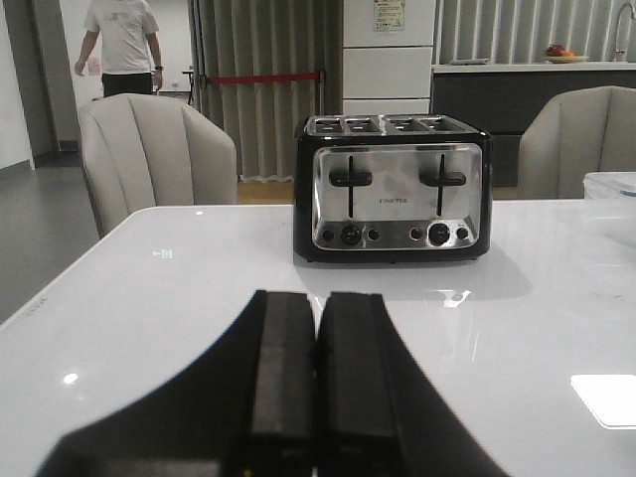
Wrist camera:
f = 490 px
which nearer the toaster near x=393, y=189 or the surface at x=88, y=144: toaster near x=393, y=189
range the surface at x=88, y=144 to the toaster near x=393, y=189 (inches): 43
range to the surface at x=135, y=391 (inches): 17
lens-to-surface at x=419, y=171 distance (inches): 24
